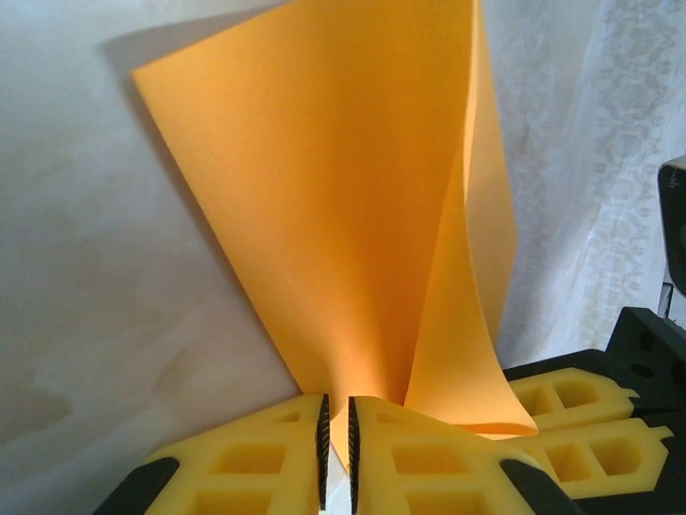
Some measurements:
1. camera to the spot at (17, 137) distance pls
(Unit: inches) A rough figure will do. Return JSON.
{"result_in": 2}
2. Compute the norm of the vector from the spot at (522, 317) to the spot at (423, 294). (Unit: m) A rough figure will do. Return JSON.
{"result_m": 0.10}
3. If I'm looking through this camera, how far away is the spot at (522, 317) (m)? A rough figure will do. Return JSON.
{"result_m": 0.18}
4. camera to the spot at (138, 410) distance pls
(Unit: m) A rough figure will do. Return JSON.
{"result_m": 0.07}
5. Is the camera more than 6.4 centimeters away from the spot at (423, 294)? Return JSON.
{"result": true}
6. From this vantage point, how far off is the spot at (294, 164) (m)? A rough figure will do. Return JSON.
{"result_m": 0.08}
